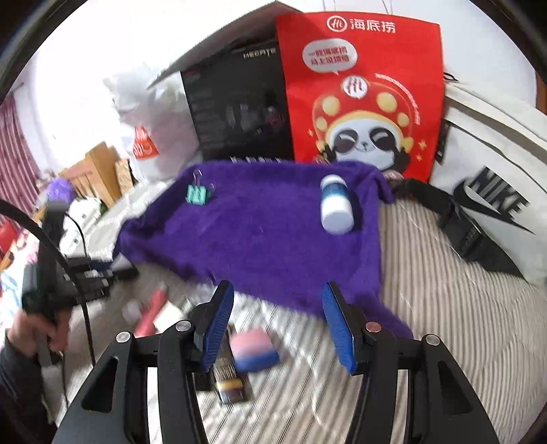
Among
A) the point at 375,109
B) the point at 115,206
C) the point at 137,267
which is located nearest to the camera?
the point at 375,109

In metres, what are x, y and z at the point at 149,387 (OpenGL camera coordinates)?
(-0.125, -0.151, -0.132)

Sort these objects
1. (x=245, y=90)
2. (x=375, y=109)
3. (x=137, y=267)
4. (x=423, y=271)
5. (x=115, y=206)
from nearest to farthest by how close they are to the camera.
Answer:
(x=423, y=271), (x=375, y=109), (x=137, y=267), (x=245, y=90), (x=115, y=206)

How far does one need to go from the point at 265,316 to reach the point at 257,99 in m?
0.318

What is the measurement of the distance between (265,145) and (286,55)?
0.554 ft

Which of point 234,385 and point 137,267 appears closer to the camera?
point 234,385

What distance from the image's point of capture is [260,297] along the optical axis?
189mm

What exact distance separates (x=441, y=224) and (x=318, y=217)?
172 mm

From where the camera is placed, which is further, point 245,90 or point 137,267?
point 245,90

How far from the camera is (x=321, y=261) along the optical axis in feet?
0.707

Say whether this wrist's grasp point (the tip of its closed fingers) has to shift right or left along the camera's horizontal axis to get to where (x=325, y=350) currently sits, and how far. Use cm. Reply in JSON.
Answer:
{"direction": "right", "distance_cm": 3.9}

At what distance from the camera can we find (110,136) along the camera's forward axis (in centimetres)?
63.5

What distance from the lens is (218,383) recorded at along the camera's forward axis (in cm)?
13.3

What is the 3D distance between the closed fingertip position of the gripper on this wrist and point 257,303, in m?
0.076

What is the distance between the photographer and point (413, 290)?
6.87 inches

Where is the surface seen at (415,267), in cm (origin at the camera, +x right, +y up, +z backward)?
(15.1, -3.9, -19.3)

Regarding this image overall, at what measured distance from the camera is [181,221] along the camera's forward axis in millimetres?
304

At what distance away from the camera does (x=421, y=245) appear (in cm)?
21.1

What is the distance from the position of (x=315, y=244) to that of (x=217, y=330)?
16.9 centimetres

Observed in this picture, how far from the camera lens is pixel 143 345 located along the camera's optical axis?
63 millimetres

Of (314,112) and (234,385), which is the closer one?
(234,385)

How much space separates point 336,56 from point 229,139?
0.812 feet

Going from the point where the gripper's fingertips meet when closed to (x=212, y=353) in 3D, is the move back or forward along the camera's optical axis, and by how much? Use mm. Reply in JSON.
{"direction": "back", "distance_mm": 59}

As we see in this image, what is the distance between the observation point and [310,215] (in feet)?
0.879

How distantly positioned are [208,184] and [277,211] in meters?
0.162

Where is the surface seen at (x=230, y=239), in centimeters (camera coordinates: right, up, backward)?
(-5.9, -0.9, -25.9)

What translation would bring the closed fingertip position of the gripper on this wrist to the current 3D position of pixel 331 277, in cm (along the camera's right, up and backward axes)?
(5.1, -0.8, -7.0)
